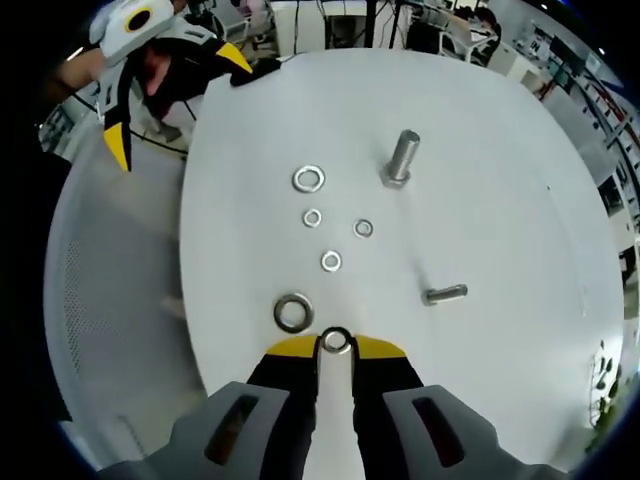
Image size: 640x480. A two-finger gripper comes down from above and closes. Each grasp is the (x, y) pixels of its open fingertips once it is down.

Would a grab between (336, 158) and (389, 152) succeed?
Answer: No

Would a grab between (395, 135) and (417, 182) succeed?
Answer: Yes

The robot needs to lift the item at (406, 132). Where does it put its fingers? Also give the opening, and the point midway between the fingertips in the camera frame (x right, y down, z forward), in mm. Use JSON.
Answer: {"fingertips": [[370, 157], [432, 159]], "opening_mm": 65, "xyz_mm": [71, -82, 181]}

